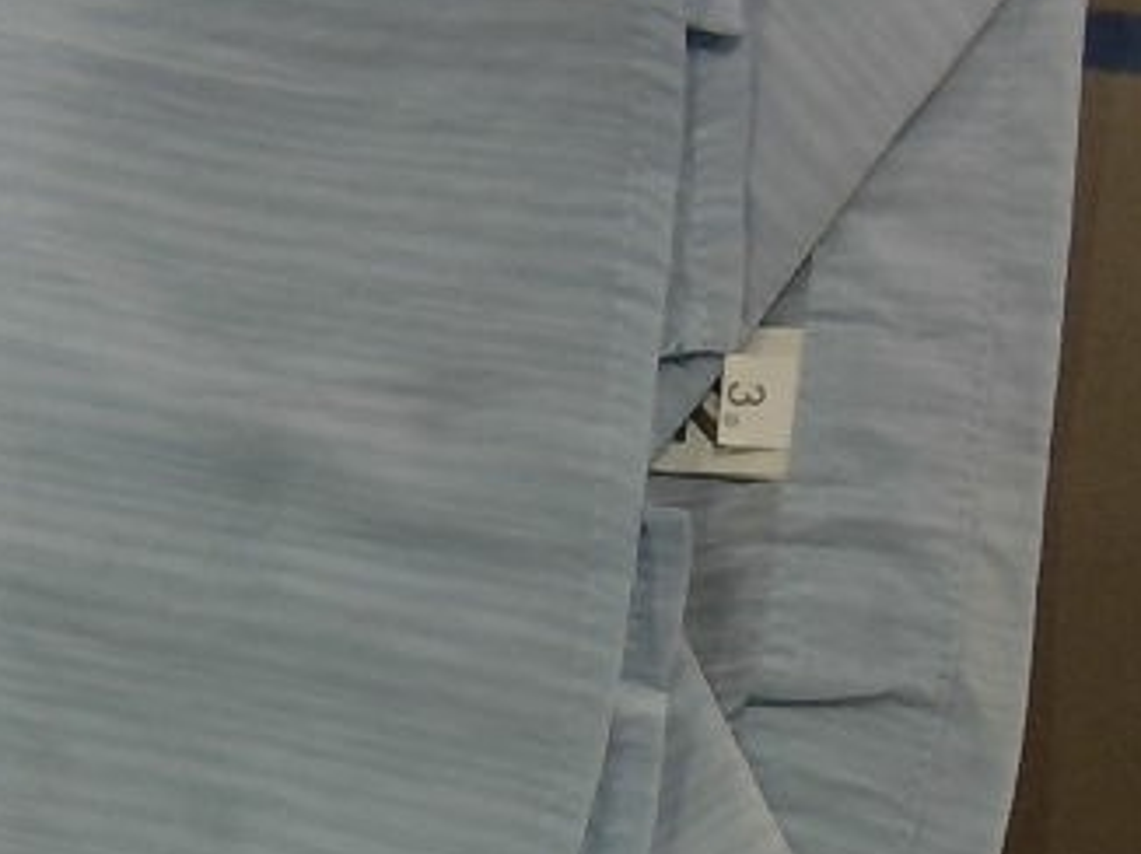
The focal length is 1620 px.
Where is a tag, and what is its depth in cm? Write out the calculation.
Pixel: (736, 439)
Endpoints: (722, 477), (730, 355)
Size in the image = √((730 - 722)² + (477 - 355)²) = 122 px
Actual size ≈ 2.0 cm
Distance = focal length · actual size / size in the image = 1620 · 2.0 / 122 = 26.6 cm
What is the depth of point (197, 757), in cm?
27.5
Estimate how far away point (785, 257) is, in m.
0.266
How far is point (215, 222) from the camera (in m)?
0.282
